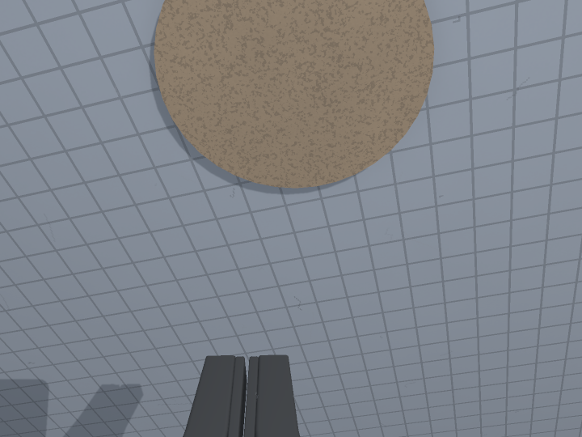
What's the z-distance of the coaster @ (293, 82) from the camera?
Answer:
Depth: 6.6 in.
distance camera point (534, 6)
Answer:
It's 6.2 in away.
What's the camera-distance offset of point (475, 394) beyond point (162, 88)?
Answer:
Depth difference is 4.6 in.
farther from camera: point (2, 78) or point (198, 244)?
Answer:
That's point (198, 244).
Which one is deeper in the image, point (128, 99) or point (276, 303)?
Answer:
Point (276, 303) is the more distant one.
